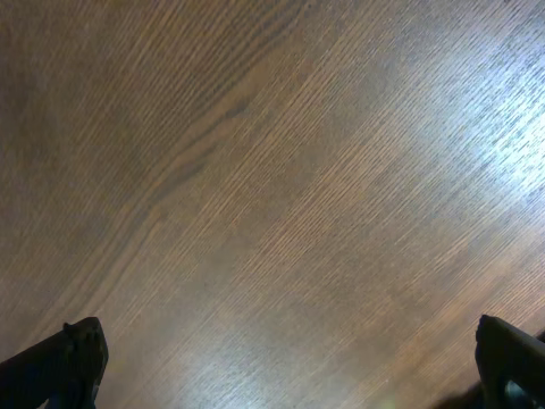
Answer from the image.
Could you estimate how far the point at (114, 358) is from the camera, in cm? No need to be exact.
31 centimetres.
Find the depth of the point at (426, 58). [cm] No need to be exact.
22 centimetres.
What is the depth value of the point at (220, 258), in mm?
274 millimetres.
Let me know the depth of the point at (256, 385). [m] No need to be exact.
0.32 metres.
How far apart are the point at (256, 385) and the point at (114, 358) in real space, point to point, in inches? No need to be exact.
5 inches.
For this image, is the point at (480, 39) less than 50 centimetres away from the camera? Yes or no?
Yes.
